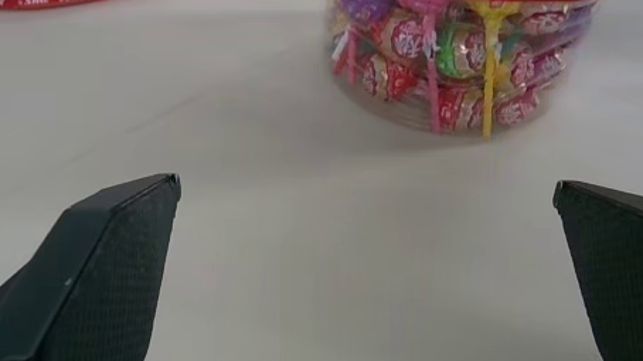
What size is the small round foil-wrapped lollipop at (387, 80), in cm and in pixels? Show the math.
True size ≈ 2.6 cm
Edges: (362, 69), (412, 91)
Size in pixels = √((412 - 362)² + (91 - 69)²) = 55 px
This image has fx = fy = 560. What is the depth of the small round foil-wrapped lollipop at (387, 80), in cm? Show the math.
Distance = focal length · true size / size in pixels = 560 · 2.6 / 55 = 26.5 cm
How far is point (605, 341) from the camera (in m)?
0.084
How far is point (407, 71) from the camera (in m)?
0.237
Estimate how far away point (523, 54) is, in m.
0.225
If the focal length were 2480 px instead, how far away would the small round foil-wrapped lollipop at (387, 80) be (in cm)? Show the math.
Distance = focal length · true size / size in pixels = 2480 · 2.6 / 55 = 117.2 cm
